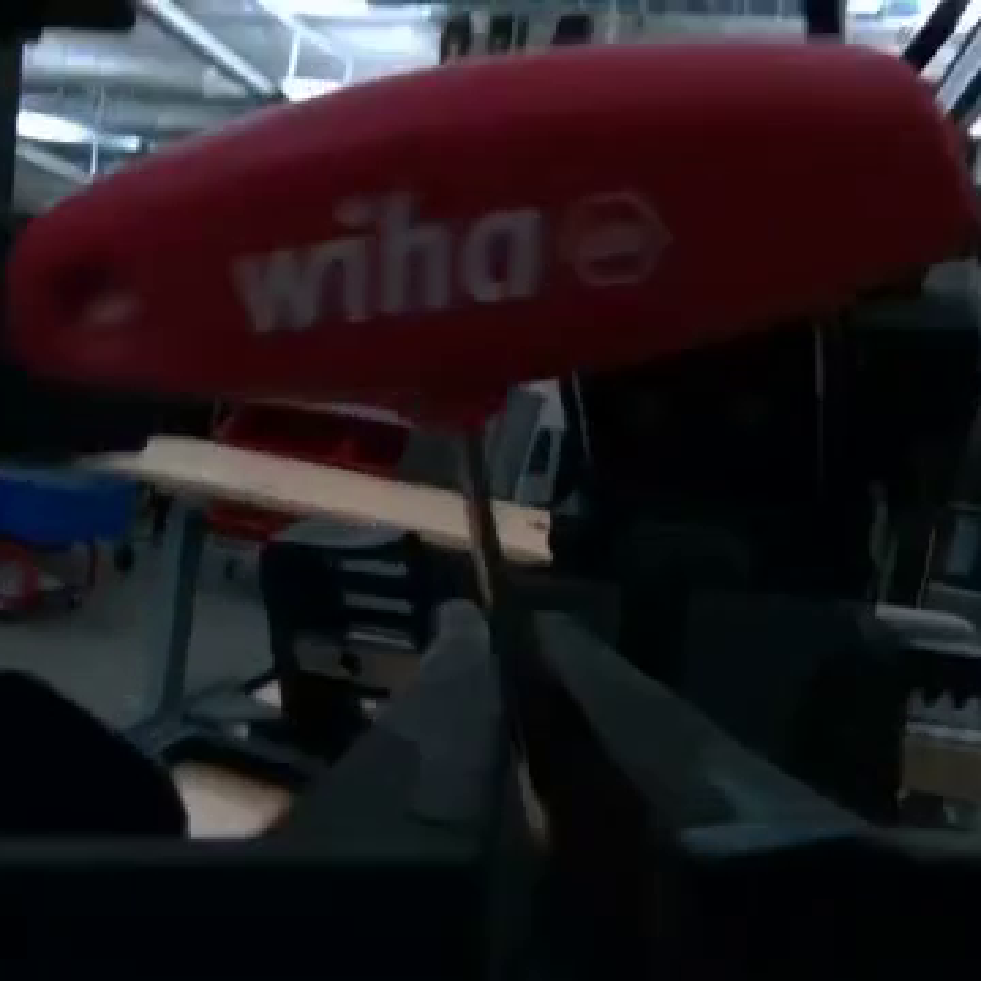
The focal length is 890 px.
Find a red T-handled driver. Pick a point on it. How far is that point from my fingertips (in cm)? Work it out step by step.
Where the fingertips would meet: at (507, 653), depth ≈ 11.0 cm
Red T-handled driver: at (478, 227), depth ≈ 7.0 cm
Ahead = object depth − fingertip depth = 7.0 − 11.0 = -4.0 cm
Right of the fingertips ≈ -0.6 cm
Down from the fingertips ≈ -4.1 cm
Distance = √(ahead² + right² + down²) = √((-4.0)² + (-0.6)² + (-4.1)²) = 5.8 cm
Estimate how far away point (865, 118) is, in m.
0.064
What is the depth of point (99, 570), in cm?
359.6
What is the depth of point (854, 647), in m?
0.130
